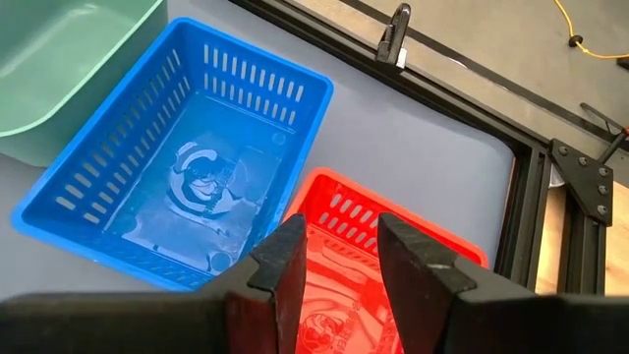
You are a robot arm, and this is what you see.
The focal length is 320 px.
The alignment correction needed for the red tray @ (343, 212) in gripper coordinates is 0.01 metres to the right and 0.04 metres down.
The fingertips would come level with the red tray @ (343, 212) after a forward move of 0.08 metres.
